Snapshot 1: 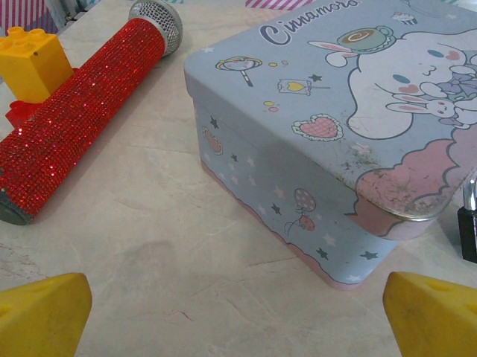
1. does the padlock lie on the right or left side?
right
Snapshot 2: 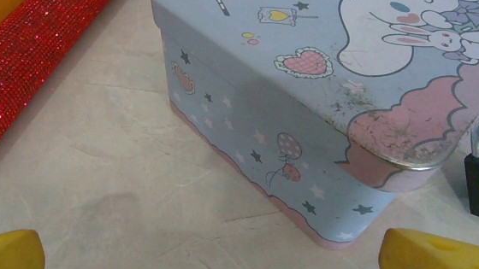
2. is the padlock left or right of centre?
right
